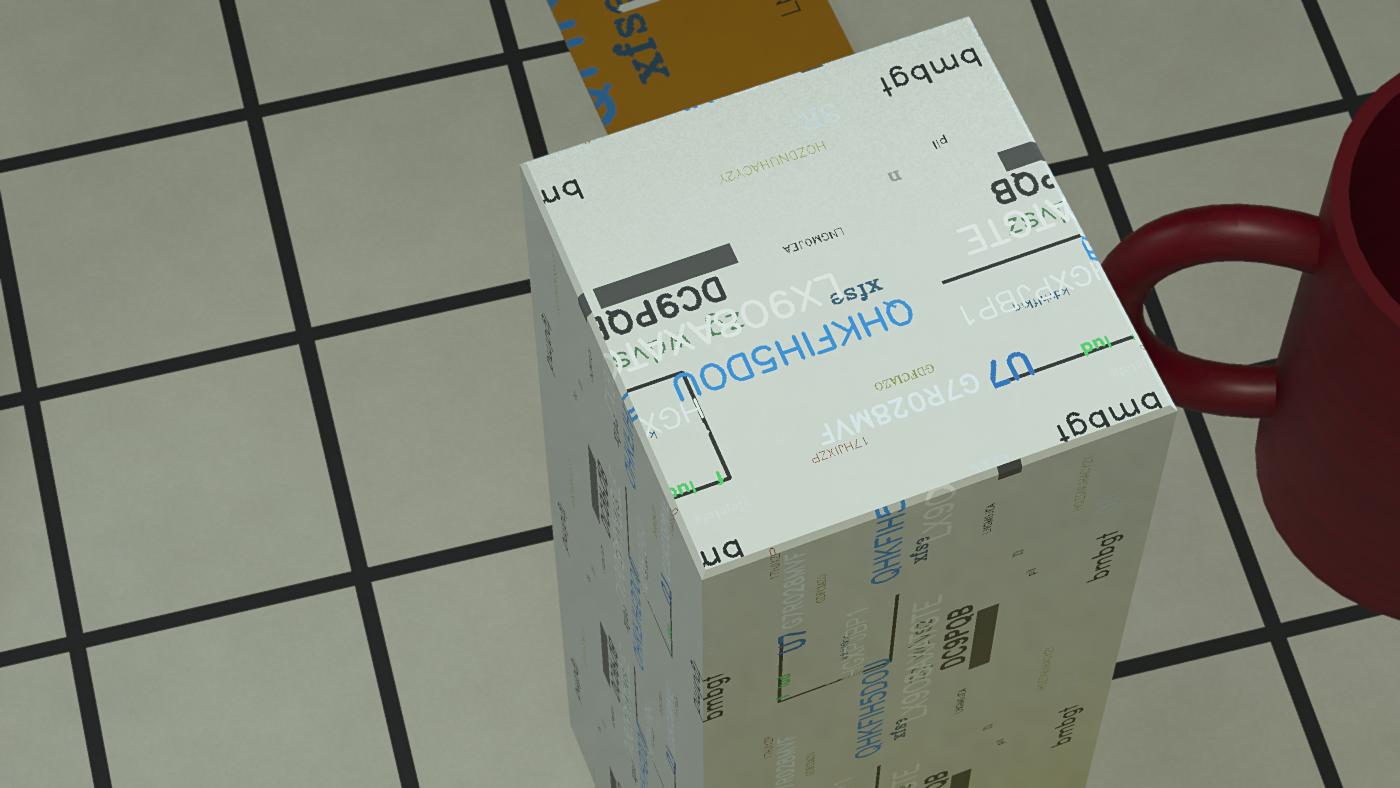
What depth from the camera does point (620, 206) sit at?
0.46 metres

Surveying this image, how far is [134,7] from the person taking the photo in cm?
70.8

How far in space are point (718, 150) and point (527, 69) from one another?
242mm

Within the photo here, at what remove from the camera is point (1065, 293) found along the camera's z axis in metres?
0.45

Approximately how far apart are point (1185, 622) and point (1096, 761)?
0.03m

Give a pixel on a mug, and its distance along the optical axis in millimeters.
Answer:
(1321,359), 595 millimeters

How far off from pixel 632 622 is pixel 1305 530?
178 mm

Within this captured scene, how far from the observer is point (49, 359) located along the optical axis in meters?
0.67

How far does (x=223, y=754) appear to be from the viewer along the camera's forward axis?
626 mm

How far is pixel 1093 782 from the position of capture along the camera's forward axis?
62.2 centimetres

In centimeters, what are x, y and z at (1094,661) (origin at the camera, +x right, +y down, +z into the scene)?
(5.9, 4.0, 50.9)

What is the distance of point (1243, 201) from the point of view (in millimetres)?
683

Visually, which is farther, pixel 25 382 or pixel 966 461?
pixel 25 382

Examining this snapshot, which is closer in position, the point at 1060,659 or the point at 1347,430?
the point at 1060,659

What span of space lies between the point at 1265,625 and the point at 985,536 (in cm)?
19.6

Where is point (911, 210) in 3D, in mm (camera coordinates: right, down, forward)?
(28, -25, 459)

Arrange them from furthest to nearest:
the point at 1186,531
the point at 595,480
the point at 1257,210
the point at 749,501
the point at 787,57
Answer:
the point at 787,57, the point at 1186,531, the point at 1257,210, the point at 595,480, the point at 749,501

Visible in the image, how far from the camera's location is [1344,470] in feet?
2.00
